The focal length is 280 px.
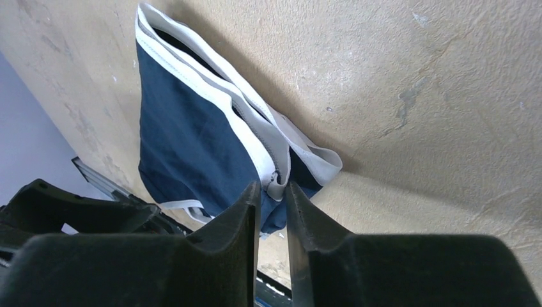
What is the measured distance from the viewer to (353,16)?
0.102 m

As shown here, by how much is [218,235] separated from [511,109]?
0.329 feet

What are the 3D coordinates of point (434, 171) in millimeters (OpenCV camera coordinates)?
(68, 6, 118)

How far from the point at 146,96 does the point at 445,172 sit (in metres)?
0.200

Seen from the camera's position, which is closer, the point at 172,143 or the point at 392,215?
the point at 392,215

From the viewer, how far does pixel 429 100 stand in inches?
4.06

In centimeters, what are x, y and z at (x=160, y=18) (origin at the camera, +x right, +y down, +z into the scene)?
(-6.2, -7.4, 14.7)

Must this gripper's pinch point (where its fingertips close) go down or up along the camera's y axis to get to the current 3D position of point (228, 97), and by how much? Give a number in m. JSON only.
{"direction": "up", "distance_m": 0.047}

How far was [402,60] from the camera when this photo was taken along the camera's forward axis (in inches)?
3.97

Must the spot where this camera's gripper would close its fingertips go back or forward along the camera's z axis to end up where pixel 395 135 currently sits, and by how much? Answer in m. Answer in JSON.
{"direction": "back", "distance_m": 0.030}

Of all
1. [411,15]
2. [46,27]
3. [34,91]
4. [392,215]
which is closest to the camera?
[411,15]

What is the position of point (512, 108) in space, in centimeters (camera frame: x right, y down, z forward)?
(7.7, -1.6, 8.9)

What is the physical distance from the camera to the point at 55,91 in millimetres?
408

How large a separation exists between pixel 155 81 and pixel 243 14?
8.3 cm

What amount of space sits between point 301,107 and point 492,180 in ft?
0.284

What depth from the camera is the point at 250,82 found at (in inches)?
6.09

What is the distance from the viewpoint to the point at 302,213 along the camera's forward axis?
0.097 m

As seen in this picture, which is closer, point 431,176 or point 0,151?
point 431,176

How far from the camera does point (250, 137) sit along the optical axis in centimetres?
14.7

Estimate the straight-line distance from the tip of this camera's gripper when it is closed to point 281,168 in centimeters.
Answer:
1.1

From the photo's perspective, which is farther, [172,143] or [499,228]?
[172,143]

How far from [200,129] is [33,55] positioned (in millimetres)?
359

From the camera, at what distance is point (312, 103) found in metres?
0.137

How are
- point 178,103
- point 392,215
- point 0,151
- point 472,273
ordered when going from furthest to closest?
1. point 0,151
2. point 178,103
3. point 392,215
4. point 472,273

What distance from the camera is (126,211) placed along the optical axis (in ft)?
0.990

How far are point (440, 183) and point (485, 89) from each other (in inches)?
1.76

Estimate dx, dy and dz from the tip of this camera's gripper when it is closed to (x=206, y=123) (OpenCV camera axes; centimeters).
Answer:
(-4.4, -3.8, 2.9)
